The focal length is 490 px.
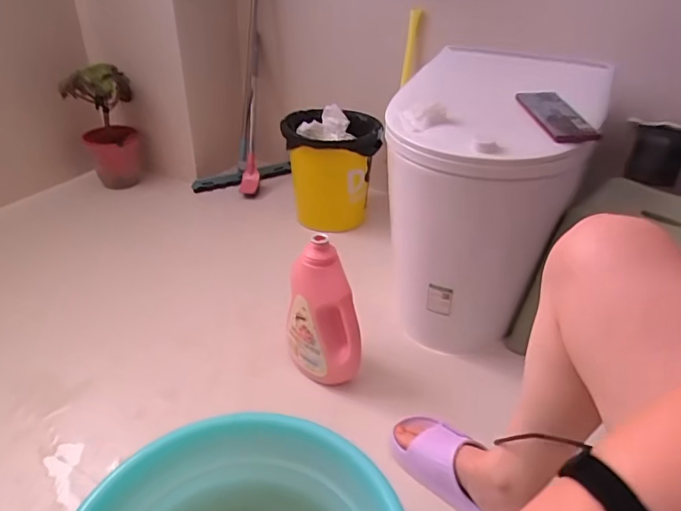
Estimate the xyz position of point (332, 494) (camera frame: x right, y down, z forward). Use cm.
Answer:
(-1.0, 31.2, 64.3)

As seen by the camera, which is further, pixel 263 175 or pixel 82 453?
pixel 263 175

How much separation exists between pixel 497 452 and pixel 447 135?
0.500m

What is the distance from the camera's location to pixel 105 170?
1688mm

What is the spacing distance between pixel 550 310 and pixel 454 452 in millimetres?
331

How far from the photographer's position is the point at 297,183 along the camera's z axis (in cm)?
138.6

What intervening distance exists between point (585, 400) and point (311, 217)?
3.386ft

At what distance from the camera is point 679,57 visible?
38.93 inches

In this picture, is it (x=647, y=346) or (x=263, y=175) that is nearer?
(x=647, y=346)

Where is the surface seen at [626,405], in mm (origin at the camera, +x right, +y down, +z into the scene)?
(249, 131, 429)

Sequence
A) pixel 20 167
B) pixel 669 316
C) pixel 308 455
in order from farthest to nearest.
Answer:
pixel 20 167 → pixel 308 455 → pixel 669 316

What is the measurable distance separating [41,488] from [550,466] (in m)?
0.716

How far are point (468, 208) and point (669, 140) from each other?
27.43 inches

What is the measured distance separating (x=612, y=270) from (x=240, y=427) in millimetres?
489

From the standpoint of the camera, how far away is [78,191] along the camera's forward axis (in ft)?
5.665

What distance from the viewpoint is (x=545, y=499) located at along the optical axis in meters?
0.301

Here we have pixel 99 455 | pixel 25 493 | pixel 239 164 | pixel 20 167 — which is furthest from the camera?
pixel 20 167

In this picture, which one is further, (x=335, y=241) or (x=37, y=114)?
(x=37, y=114)

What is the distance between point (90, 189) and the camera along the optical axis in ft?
5.667

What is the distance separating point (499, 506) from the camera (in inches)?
25.14

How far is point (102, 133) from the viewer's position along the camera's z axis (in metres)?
1.701

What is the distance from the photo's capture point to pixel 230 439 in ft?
2.168

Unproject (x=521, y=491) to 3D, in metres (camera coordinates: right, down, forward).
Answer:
(0.228, 0.298, 0.621)
